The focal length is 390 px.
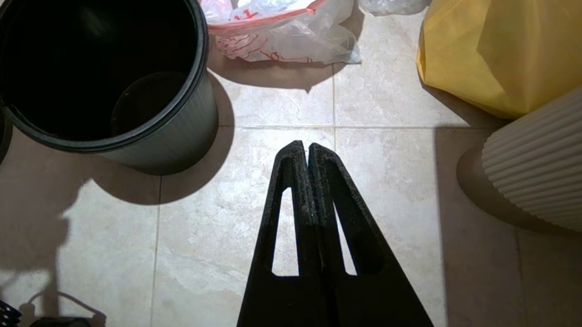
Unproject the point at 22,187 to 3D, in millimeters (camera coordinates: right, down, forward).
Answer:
(-485, 43, 667)

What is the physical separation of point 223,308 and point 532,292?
1.703 feet

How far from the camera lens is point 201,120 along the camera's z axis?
1.832 feet

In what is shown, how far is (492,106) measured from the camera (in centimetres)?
63.2

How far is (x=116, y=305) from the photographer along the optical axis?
2.060 feet

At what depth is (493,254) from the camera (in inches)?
26.16

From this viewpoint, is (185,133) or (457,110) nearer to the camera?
(185,133)

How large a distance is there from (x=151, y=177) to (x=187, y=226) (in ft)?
0.363

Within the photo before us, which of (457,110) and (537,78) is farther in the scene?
(457,110)

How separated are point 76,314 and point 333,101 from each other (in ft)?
1.899

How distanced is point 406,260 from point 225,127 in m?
0.394

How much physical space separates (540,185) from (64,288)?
740 mm

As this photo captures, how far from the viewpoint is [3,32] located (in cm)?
45.0

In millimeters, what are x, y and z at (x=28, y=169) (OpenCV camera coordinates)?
(-479, 11, 675)

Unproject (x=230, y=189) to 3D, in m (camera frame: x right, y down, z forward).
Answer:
(-0.108, 0.046, 0.677)

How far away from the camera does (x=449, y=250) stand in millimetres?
664

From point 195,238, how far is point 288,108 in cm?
28.5

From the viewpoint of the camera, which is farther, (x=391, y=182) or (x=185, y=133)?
(x=391, y=182)

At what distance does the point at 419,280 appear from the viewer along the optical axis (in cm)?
65.0

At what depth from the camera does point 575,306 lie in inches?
25.55

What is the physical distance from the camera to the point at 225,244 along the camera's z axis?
2.150 ft
